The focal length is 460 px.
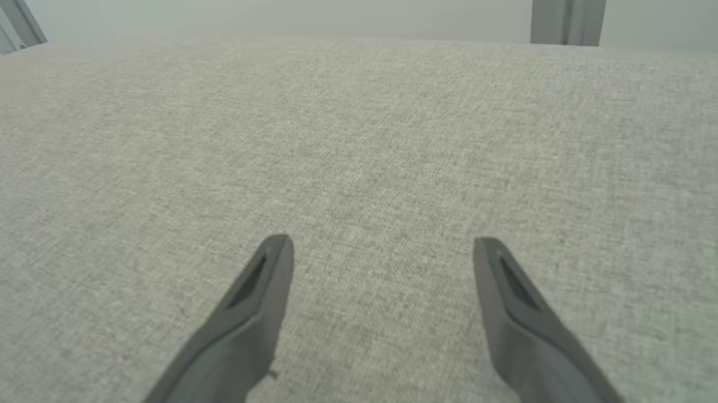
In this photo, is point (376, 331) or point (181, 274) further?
point (181, 274)

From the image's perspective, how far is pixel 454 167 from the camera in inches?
6.48

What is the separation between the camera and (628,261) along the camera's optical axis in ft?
0.386

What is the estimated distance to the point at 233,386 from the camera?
0.076 m

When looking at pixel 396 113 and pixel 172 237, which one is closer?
pixel 172 237

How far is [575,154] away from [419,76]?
97mm

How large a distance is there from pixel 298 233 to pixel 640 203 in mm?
105

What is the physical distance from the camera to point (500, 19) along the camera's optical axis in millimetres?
531

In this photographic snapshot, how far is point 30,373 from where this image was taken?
0.127 m

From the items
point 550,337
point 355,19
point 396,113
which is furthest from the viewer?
point 355,19

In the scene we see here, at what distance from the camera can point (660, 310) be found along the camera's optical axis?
10.5 cm

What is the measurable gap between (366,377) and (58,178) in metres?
0.186

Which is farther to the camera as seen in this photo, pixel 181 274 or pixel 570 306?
pixel 181 274

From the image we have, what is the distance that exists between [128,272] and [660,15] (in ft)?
1.767

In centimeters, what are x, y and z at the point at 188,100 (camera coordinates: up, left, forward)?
(5.7, 9.6, 25.9)

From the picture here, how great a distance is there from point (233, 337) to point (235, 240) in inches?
3.03

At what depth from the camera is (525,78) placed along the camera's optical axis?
209 mm

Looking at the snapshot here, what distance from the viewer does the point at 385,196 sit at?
0.520ft

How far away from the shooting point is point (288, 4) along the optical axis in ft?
2.099

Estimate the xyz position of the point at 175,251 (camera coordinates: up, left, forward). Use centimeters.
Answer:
(-1.7, 6.2, 15.5)

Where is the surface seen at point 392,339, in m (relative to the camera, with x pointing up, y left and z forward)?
(-0.034, -0.008, 0.113)

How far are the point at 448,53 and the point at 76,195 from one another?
0.638ft

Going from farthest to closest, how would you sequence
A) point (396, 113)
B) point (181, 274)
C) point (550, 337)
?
point (396, 113) > point (181, 274) > point (550, 337)
